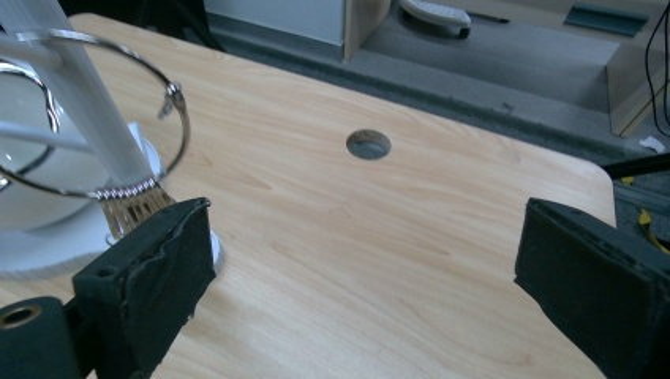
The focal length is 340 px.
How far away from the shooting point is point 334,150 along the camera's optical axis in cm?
37.3

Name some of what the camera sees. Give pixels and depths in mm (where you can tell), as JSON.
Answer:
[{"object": "gold toothed charm", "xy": [131, 213], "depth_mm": 194}, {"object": "silver bangle", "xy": [179, 119]}, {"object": "post", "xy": [75, 95], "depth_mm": 146}]

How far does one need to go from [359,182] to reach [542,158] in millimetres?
207

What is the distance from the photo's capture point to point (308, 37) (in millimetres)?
1571

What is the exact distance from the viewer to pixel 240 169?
35.2 cm

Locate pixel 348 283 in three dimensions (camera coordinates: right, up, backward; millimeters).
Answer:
(11, -76, -276)

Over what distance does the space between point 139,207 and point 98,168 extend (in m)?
0.114

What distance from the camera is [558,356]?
0.245m

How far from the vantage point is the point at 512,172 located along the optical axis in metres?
0.359

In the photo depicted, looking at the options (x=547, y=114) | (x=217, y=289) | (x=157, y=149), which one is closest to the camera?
(x=217, y=289)

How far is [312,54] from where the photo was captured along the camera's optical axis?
1.621 m

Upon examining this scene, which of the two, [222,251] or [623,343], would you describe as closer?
[623,343]

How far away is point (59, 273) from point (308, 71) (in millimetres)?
1411

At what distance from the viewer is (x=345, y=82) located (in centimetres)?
150.1

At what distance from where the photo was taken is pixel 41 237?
279 millimetres

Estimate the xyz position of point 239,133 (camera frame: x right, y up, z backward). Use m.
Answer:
(-0.107, 0.063, -0.387)

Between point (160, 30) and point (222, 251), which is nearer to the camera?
point (222, 251)

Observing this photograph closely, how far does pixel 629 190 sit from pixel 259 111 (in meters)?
1.323
